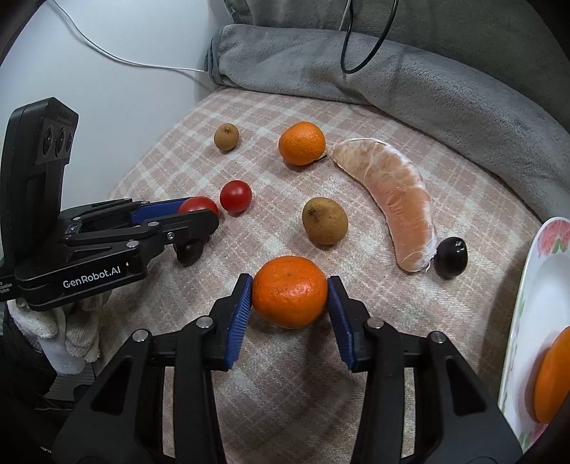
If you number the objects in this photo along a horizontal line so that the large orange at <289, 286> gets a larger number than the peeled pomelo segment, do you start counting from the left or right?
right
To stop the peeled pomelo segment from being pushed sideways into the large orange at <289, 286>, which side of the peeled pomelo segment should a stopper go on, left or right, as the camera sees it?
left
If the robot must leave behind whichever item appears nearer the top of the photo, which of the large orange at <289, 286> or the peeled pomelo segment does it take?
the large orange
